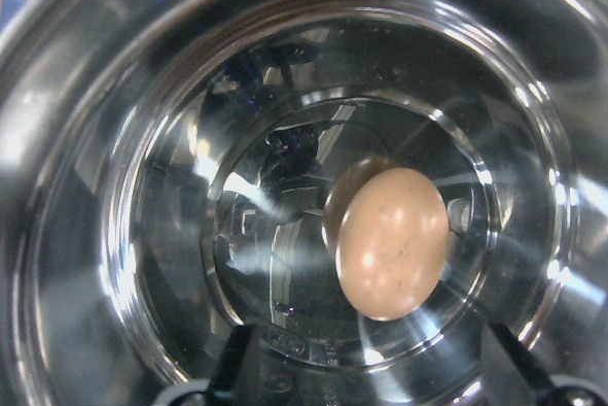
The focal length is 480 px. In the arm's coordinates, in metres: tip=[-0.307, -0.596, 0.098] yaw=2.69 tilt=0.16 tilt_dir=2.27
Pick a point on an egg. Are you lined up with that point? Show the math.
Egg: pixel (394, 235)
Spot straight below the gripper: (352, 304)
Error right in the picture ~ 0.016 m
Error up in the picture ~ 0.029 m
Picture right, in the arm's axes = (cos(yaw), sin(yaw)) = (cos(2.69), sin(2.69)) = (-0.900, 0.436)
Picture up, in the arm's axes = (-sin(yaw), cos(yaw)) = (-0.436, -0.900)
Move = error right * picture right + error up * picture up = 0.016 * (-0.900, 0.436) + 0.029 * (-0.436, -0.900) = (-0.027, -0.019) m
Target = tip + move = (-0.307, -0.596) + (-0.027, -0.019) = (-0.334, -0.615) m
Length of the move = sqrt((-0.027)**2 + (-0.019)**2) = 0.033 m
Lined up (within 0.02 m)? 0.033 >= 0.02, so no
